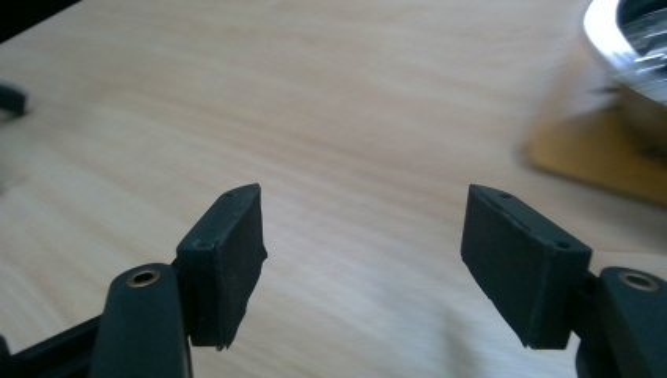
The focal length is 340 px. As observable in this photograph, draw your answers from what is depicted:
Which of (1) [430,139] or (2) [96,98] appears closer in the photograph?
(1) [430,139]

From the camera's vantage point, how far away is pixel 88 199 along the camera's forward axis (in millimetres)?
216

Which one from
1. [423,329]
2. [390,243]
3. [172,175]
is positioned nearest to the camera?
[423,329]

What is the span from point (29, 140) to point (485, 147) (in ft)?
1.11

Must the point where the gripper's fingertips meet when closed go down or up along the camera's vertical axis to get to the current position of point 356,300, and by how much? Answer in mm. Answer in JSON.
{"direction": "down", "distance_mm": 41}

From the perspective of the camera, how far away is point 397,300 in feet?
0.47

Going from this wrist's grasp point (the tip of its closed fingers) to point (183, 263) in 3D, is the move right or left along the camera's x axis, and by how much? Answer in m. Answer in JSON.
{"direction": "left", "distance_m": 0.038}

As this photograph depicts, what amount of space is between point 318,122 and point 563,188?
140 millimetres

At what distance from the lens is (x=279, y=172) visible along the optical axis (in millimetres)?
200

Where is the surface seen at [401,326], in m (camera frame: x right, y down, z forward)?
(0.027, 0.055, 0.136)

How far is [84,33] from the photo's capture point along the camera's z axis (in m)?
0.40

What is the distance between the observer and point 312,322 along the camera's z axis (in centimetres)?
14.3

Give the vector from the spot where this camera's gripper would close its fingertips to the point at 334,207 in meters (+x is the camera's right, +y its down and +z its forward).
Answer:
(-0.008, 0.003, 0.065)

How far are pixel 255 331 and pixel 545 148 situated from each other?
0.17 meters

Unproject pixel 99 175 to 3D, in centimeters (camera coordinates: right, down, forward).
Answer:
(-15.6, -0.9, 22.8)

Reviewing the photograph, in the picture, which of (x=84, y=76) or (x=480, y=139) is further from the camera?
(x=84, y=76)

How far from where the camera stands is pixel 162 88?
0.28m

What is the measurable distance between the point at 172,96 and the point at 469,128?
0.23 metres

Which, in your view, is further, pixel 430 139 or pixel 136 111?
pixel 136 111

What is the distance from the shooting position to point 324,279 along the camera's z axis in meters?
0.15

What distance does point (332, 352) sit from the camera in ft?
0.44

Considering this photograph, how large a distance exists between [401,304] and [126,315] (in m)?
0.11

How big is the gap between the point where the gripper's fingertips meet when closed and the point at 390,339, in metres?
0.06

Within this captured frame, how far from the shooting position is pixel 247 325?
5.78 inches

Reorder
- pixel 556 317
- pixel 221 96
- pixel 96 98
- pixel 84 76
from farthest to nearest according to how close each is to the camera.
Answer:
pixel 84 76 > pixel 96 98 > pixel 221 96 > pixel 556 317

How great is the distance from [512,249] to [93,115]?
1.046 feet

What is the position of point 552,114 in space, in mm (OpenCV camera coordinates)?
(121, -41, 186)
